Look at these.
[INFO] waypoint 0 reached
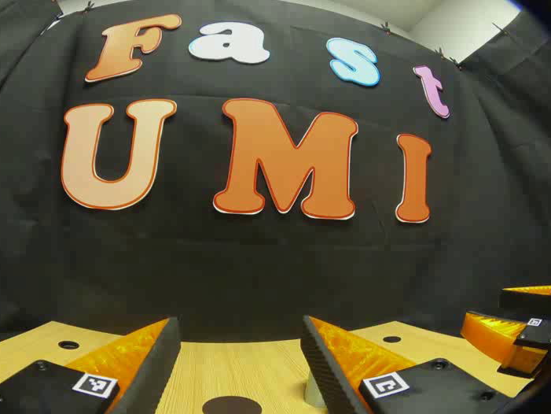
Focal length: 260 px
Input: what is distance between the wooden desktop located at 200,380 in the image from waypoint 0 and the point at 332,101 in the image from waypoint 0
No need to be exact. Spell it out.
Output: Seventy-seven centimetres.
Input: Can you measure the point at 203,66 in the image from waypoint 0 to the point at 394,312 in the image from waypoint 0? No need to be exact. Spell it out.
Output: Ninety-six centimetres.
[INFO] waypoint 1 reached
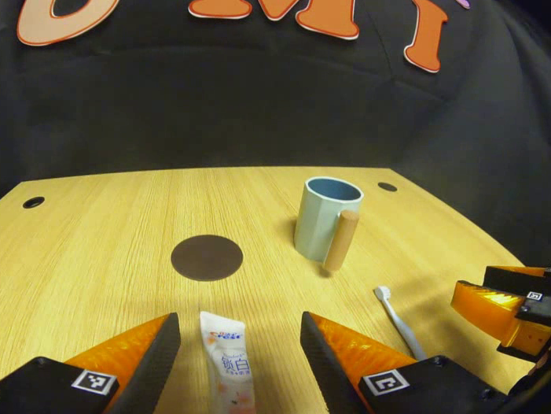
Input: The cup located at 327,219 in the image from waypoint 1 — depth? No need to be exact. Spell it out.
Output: Twenty-six centimetres.
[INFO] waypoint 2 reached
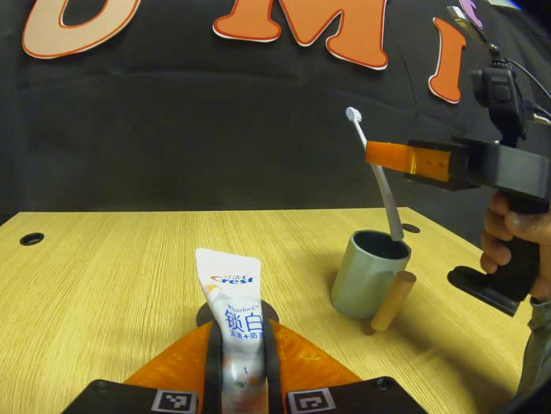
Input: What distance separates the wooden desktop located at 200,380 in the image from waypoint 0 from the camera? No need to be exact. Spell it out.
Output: Thirty-two centimetres.
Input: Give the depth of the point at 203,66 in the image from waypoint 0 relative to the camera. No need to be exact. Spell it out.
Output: Fifty-four centimetres.
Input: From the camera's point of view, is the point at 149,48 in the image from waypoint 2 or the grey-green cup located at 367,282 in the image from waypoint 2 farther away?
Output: The point at 149,48 in the image from waypoint 2.
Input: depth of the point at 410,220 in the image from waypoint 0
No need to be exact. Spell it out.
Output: Sixty-six centimetres.
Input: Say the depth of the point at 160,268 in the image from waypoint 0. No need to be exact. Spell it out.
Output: Fifty-two centimetres.
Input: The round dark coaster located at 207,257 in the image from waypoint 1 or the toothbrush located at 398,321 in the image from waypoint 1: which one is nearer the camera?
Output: The toothbrush.
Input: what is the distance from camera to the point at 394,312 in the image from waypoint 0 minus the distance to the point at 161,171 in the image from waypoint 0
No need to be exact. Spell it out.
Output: Thirteen centimetres.
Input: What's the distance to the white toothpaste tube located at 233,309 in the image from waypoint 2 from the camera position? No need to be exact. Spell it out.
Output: Thirteen centimetres.
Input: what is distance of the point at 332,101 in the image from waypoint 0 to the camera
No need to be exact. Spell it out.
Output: Sixty-two centimetres.
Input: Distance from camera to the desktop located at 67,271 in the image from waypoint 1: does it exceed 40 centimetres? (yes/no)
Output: No.
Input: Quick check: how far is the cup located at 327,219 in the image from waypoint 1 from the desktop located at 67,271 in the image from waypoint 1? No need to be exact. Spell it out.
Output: Thirty centimetres.
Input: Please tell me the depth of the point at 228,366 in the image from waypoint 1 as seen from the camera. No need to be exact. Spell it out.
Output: Fifteen centimetres.
